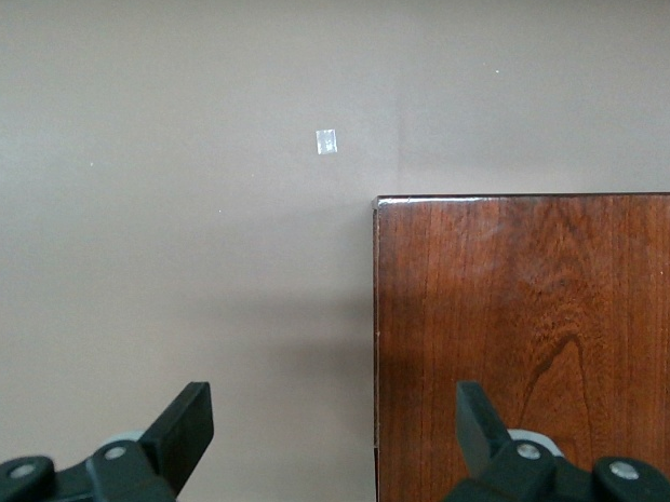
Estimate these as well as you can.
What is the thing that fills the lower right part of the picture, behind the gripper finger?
A glossy brown wood-grain panel

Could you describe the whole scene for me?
Two black gripper fingers reach in from the bottom edge over a plain greyish-beige surface. A shiny reddish-brown wood-grain panel takes up the lower right, and a tiny pale square sits on the plain surface above and to the left of its corner. Soft shadows fall across the plain area beside the panel.

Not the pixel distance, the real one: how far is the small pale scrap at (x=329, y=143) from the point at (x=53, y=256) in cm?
40.8 centimetres

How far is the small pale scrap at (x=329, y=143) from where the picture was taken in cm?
53.7 centimetres

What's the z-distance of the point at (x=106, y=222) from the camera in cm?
56.6 centimetres

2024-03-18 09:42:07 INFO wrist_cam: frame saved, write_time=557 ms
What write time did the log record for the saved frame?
557 ms

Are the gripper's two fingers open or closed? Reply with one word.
Open

